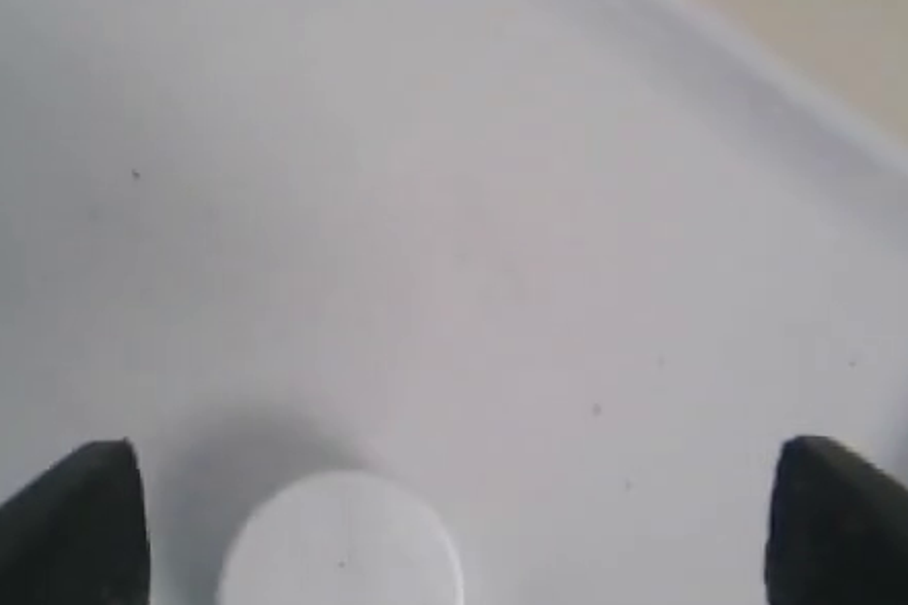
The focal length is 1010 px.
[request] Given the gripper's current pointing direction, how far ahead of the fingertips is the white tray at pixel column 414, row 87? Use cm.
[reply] 13.5 centimetres
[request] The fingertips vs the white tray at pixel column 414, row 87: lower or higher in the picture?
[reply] lower
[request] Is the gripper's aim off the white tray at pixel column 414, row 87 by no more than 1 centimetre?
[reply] no
